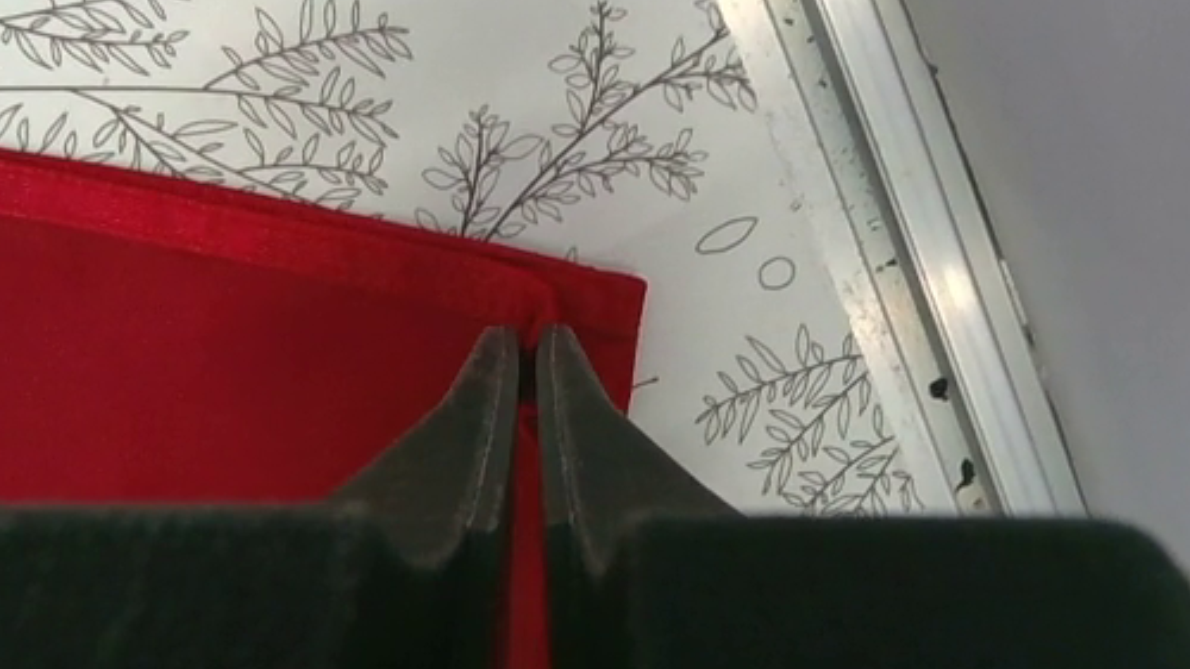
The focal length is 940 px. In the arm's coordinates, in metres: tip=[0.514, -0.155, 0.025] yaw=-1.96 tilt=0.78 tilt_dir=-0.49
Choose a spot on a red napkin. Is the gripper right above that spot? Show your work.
Red napkin: pixel (10, 327)
Going straight down, the gripper lands at: (525, 337)
Gap right in the picture ≈ -0.082 m
Gap up in the picture ≈ 0.003 m
Picture right, in the arm's axes = (cos(yaw), sin(yaw)) = (cos(-1.96), sin(-1.96)) = (-0.379, -0.925)
Picture up, in the arm's axes = (-sin(yaw), cos(yaw)) = (0.925, -0.379)
Move = gap right × picture right + gap up × picture up = -0.082 × (-0.379, -0.925) + 0.003 × (0.925, -0.379) = (0.034, 0.075) m
Target = tip + move = (0.514, -0.155) + (0.034, 0.075) = (0.548, -0.080) m
Distance to move = √(0.034² + 0.075²) = 0.082 m
Lined up (within 0.02 m)? 0.082 ≥ 0.02, so no
